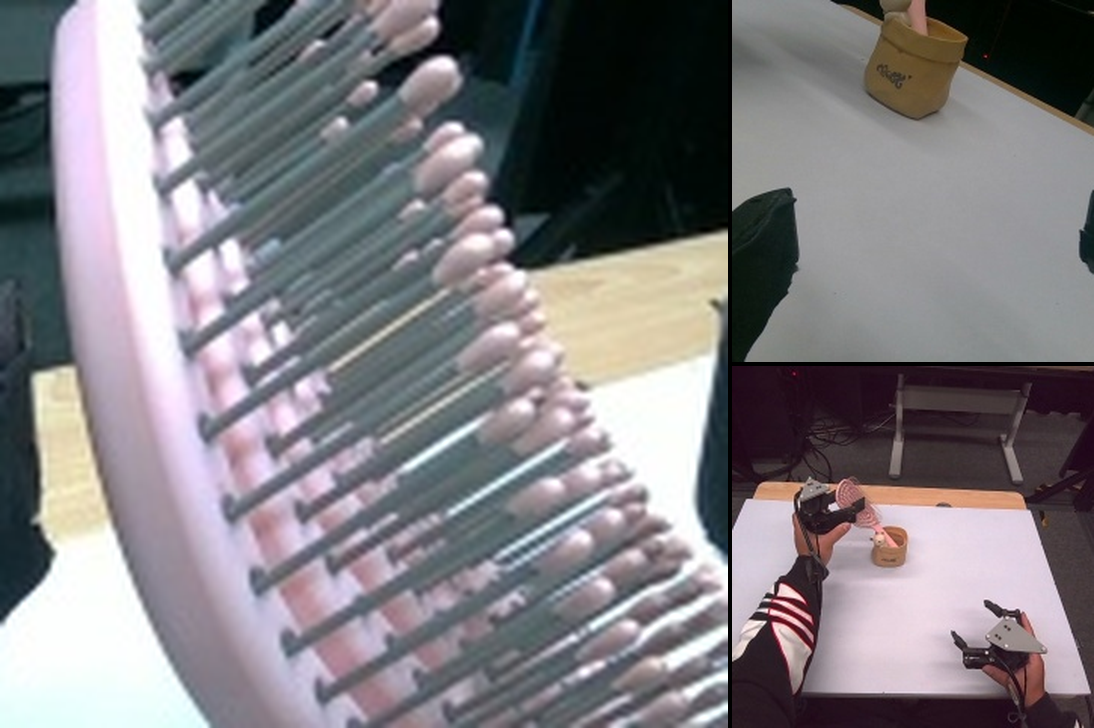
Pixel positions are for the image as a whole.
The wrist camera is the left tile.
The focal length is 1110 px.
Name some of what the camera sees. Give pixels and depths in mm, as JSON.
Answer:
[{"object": "pink hairbrush", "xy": [394, 456], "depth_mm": 88}]

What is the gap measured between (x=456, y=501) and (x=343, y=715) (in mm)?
19

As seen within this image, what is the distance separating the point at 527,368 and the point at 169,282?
2.9 centimetres

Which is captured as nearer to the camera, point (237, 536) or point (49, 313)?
point (237, 536)

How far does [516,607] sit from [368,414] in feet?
0.068

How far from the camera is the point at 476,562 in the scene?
91mm

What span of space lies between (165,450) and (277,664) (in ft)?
0.057

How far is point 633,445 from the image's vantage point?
1.228ft

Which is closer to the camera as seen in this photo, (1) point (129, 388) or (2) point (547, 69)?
(1) point (129, 388)

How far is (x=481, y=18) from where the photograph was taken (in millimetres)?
2503

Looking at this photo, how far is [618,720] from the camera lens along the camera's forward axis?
0.320ft

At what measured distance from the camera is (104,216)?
0.272 feet

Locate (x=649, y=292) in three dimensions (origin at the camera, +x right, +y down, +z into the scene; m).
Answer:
(0.128, -0.032, 0.509)

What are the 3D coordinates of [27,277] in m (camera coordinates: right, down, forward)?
(-0.505, -0.129, 1.634)

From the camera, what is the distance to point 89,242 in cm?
8.2

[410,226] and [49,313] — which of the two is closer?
[410,226]

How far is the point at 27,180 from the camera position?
188.6cm

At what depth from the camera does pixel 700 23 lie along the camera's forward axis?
133.6cm
